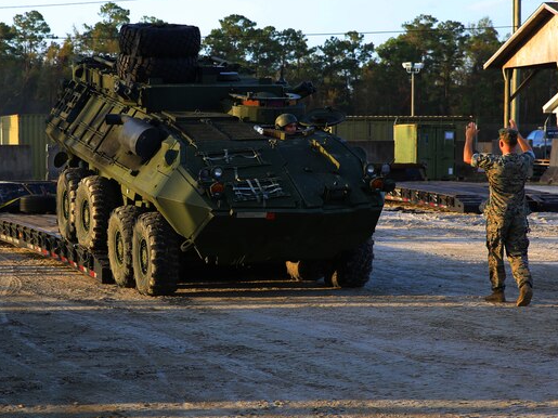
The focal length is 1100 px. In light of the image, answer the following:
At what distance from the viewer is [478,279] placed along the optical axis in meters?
13.6

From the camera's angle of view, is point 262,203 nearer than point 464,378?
No

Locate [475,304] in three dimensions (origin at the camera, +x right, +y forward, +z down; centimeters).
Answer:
(204, 1151, 100)

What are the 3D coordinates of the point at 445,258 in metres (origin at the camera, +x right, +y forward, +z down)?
(2.41, 15.91, 0.71)

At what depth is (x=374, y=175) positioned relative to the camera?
39.6 feet

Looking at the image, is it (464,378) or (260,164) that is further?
(260,164)

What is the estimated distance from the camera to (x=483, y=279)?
44.5 ft

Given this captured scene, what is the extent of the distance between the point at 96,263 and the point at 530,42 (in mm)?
26636

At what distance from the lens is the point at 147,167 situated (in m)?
12.2

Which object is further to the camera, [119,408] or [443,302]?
[443,302]

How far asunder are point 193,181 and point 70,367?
339cm

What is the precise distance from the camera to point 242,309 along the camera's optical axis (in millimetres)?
11393

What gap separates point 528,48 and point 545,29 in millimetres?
1192

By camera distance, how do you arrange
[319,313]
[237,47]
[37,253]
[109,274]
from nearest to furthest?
[319,313], [109,274], [37,253], [237,47]

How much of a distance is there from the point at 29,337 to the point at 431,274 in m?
6.08

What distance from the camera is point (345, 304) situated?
1161 cm

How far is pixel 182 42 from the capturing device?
14.2 meters

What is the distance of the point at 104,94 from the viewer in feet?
49.0

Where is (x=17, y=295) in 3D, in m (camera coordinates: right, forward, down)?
(-2.96, 12.40, 0.98)

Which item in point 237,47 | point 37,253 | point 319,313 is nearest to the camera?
point 319,313

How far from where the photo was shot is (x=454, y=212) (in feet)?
78.0

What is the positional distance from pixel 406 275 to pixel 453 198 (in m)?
9.95

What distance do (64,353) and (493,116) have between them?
71.8 metres
